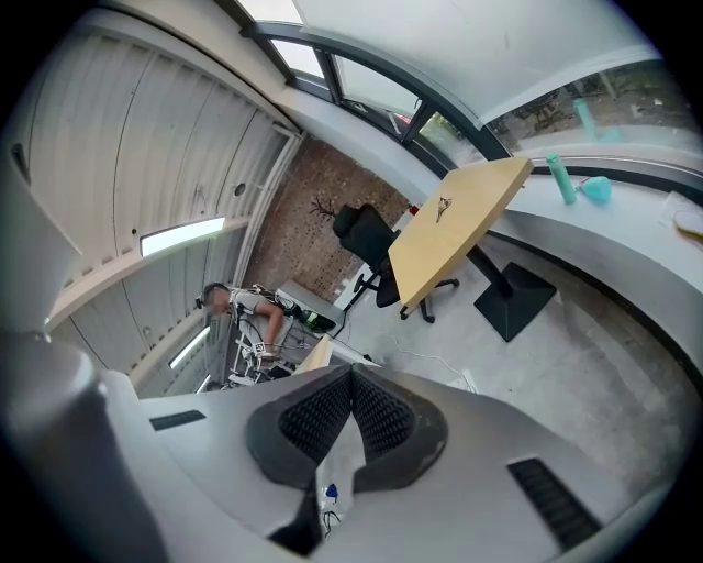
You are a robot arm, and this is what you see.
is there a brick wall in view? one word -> Yes
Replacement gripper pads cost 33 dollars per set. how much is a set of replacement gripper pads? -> A set of replacement gripper pads costs 33 dollars.
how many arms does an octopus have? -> An octopus has eight arms.
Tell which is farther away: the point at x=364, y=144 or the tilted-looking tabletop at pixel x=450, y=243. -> the point at x=364, y=144
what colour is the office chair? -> The office chair is black.
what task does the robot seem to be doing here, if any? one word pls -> Unclear
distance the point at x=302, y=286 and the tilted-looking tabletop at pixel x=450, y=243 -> 3.57 m
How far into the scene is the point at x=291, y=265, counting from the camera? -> 3.51 m
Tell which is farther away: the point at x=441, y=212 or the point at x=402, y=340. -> the point at x=402, y=340
